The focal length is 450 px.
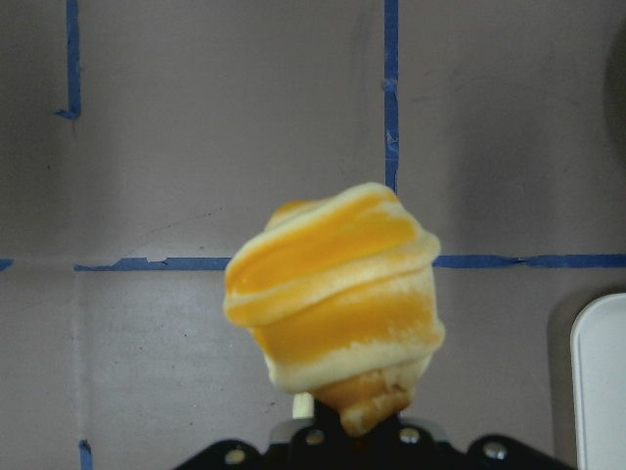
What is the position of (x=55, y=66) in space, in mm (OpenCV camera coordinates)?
(-198, -131, 346)

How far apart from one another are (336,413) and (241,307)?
4.1 centimetres

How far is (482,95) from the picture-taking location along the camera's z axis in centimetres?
32.6

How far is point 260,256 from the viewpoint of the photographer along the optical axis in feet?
0.39

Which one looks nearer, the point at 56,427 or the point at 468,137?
the point at 468,137

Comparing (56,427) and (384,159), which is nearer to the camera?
(384,159)

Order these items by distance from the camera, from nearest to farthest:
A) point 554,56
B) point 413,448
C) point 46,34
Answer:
point 413,448 < point 554,56 < point 46,34

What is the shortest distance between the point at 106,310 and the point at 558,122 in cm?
36.6

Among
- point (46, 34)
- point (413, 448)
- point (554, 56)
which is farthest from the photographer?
point (46, 34)

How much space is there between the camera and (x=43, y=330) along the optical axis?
0.36 meters

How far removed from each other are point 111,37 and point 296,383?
1.077 feet

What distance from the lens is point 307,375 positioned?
0.12 m

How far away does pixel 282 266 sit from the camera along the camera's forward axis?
115mm

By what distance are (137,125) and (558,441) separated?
396mm

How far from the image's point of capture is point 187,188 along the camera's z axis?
1.131ft

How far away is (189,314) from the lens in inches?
13.80

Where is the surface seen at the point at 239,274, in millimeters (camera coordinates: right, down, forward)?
(-20, 10, 121)

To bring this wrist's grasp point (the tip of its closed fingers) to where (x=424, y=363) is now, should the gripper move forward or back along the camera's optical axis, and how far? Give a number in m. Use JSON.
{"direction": "back", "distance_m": 0.040}

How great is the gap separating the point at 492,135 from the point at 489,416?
20.9cm

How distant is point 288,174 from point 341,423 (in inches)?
9.35

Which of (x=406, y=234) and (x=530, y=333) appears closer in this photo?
(x=406, y=234)

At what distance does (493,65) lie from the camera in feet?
1.06

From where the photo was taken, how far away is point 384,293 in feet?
0.38

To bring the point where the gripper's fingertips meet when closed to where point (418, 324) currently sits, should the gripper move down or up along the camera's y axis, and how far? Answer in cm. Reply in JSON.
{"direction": "up", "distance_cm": 3.5}

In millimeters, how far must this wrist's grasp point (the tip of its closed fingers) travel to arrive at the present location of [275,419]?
213

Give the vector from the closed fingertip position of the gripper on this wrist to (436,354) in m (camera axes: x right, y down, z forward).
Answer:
(0.080, 0.031, 0.180)

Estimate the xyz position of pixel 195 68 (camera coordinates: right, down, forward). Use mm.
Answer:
(-89, -126, 339)
